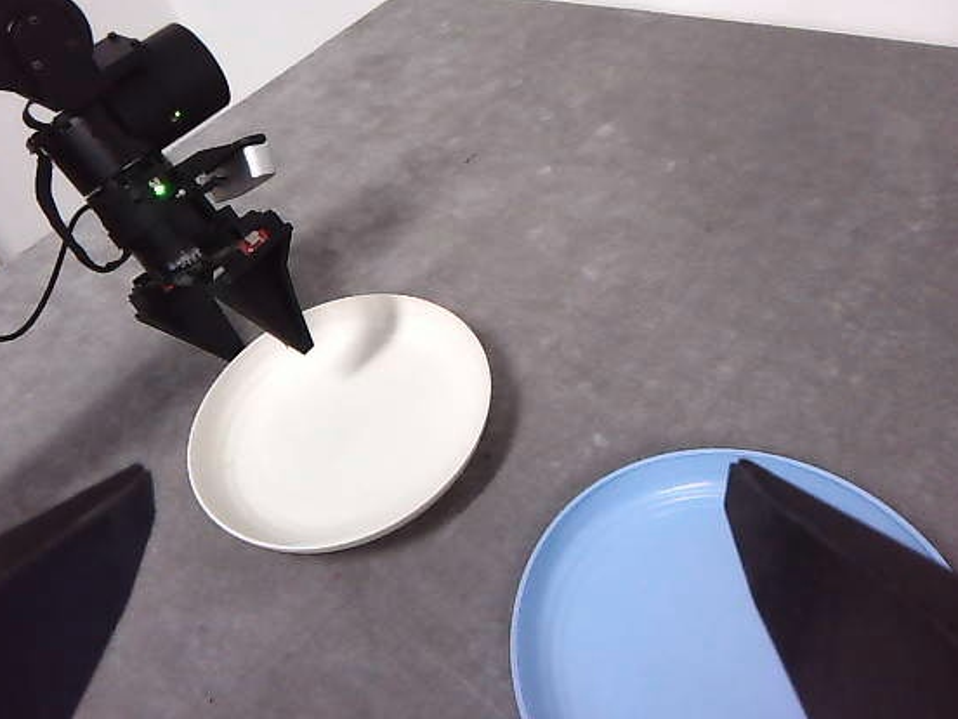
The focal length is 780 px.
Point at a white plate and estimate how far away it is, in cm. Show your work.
Pixel: (323, 448)
Edges: (201, 502), (482, 346)
Size in the image = √((482 − 201)² + (502 − 346)²) = 321 px
Physical size ≈ 19.6 cm
Distance from the camera = focal length × physical size ÷ size in the image = 780 × 19.6 ÷ 321 = 47.6 cm
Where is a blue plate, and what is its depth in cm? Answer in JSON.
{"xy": [636, 624], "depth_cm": 38.1}
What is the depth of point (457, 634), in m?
0.401
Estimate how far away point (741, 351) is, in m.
0.486
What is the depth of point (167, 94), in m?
0.457
